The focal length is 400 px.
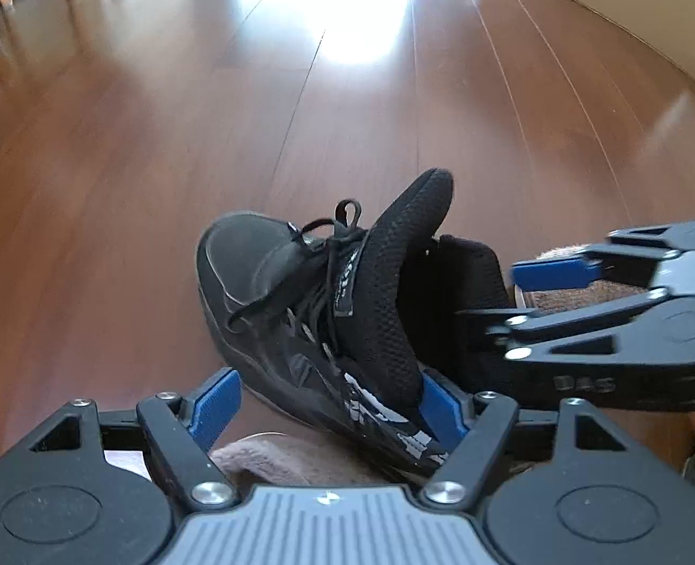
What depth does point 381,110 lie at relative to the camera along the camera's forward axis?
40.8cm

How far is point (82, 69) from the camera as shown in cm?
42.5

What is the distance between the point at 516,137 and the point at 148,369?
45.3cm

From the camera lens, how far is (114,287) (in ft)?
0.91

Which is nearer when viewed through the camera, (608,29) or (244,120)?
(244,120)

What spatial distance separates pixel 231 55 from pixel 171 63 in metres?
0.08

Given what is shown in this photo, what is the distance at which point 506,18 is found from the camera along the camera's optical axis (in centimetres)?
62.7

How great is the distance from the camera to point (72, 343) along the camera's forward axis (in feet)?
0.83

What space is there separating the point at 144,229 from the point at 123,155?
0.361ft

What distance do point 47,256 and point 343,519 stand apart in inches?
14.28

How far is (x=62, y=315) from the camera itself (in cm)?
26.1

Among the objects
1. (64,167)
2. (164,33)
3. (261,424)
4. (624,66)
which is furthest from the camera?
(624,66)

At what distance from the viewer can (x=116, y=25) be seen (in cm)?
49.5

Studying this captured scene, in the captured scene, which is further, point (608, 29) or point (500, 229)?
point (608, 29)

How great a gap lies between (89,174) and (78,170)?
2.0cm

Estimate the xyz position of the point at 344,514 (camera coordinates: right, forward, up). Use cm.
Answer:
(0.0, 5.7, -3.8)

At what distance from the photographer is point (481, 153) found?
39.4 centimetres

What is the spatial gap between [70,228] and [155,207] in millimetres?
91

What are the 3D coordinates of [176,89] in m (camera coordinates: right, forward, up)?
(-0.204, 0.401, 0.234)

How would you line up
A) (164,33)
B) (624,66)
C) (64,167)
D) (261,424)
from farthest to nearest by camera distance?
(624,66) > (164,33) > (64,167) > (261,424)

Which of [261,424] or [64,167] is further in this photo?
[64,167]

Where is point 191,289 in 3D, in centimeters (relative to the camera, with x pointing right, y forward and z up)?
(-12.0, 28.5, -0.5)

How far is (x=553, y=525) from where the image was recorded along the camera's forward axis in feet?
0.16
